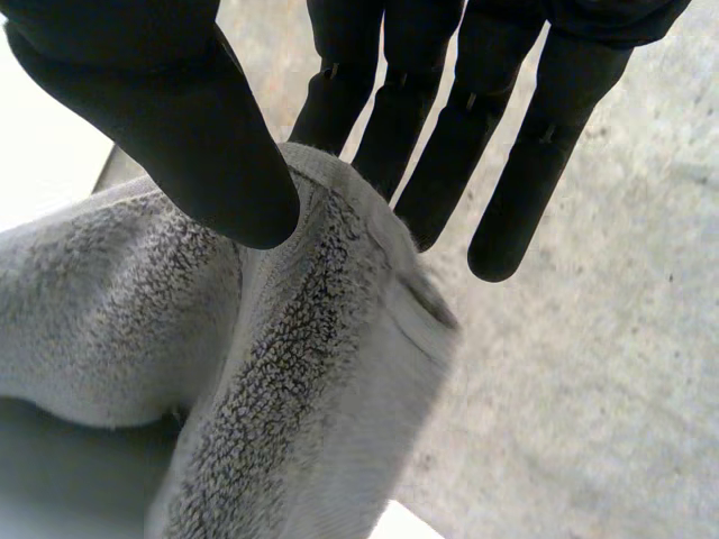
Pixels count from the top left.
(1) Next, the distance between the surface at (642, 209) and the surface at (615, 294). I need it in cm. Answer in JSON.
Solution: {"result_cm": 11.1}
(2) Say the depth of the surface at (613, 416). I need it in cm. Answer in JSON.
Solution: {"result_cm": 54.1}
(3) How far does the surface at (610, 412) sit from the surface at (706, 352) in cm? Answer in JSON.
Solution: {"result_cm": 12.8}
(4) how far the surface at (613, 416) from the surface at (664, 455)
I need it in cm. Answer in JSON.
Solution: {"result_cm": 6.6}
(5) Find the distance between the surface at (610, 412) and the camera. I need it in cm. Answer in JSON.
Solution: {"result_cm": 54.3}
